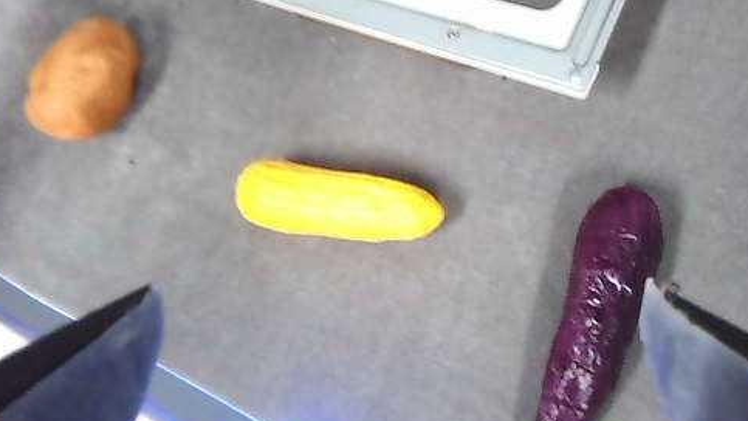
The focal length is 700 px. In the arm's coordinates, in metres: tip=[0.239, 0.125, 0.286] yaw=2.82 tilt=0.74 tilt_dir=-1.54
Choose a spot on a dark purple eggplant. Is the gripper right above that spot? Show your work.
Dark purple eggplant: pixel (601, 327)
Going straight down, the gripper lands at: (552, 361)
Gap right in the image ≈ 0.026 m
Gap up in the image ≈ 0.017 m
Image right, in the arm's axes = (cos(yaw), sin(yaw)) = (cos(2.82), sin(2.82)) = (-0.949, 0.316)
Image up, in the arm's axes = (-sin(yaw), cos(yaw)) = (-0.316, -0.949)
Move = gap right × image right + gap up × image up = 0.026 × (-0.949, 0.316) + 0.017 × (-0.316, -0.949) = (-0.030, -0.008) m
Goal = tip + move = (0.239, 0.125) + (-0.030, -0.008) = (0.209, 0.117) m
Length of the move = √((-0.030)² + (-0.008)²) = 0.031 m
Lined up (within 0.02 m)? 0.031 ≥ 0.02, so no
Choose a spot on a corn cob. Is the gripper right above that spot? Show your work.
Corn cob: pixel (341, 203)
Going straight down, the gripper lands at: (552, 361)
Gap right in the image ≈ -0.117 m
Gap up in the image ≈ 0.090 m
Image right, in the arm's axes = (cos(yaw), sin(yaw)) = (cos(2.82), sin(2.82)) = (-0.949, 0.316)
Image up, in the arm's axes = (-sin(yaw), cos(yaw)) = (-0.316, -0.949)
Move = gap right × image right + gap up × image up = -0.117 × (-0.949, 0.316) + 0.090 × (-0.316, -0.949) = (0.083, -0.122) m
Goal = tip + move = (0.239, 0.125) + (0.083, -0.122) = (0.322, 0.003) m
Length of the move = √(0.083² + (-0.122)²) = 0.148 m
Lined up (within 0.02 m)? 0.148 ≥ 0.02, so no
